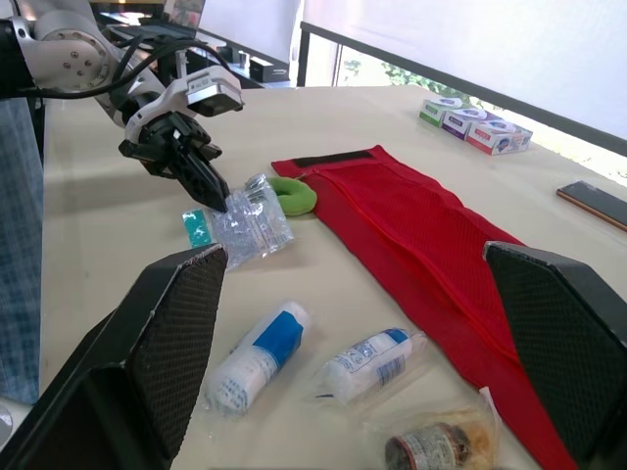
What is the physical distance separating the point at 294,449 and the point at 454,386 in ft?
0.390

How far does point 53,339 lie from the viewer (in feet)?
0.890

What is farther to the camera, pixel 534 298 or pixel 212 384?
pixel 212 384

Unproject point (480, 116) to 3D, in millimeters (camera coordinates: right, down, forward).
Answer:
(291, -206, 675)

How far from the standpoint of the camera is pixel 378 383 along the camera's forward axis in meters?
0.259

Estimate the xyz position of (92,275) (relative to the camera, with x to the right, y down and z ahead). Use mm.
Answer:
(-190, 37, 324)

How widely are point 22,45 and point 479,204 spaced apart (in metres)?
0.499

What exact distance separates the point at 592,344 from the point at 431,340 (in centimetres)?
24.9

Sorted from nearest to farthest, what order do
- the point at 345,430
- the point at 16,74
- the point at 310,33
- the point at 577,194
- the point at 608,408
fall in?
1. the point at 608,408
2. the point at 345,430
3. the point at 16,74
4. the point at 577,194
5. the point at 310,33

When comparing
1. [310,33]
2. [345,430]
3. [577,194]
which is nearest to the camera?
[345,430]

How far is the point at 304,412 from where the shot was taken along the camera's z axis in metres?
0.243

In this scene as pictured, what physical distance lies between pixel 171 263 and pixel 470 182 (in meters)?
0.526

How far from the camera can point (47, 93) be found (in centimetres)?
34.6

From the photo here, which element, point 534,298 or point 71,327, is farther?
point 71,327

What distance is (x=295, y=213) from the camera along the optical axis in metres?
0.417

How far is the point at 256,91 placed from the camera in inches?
30.66

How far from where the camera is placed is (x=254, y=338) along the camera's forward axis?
0.858 feet

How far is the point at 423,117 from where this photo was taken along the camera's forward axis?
0.727 metres

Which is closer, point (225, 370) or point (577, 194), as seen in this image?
point (225, 370)

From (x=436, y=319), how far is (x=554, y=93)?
70.2cm

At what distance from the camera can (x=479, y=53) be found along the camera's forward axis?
2.890ft

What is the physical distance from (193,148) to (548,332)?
0.350m

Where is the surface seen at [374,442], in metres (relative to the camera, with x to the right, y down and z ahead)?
(0.036, 0.128, 0.231)
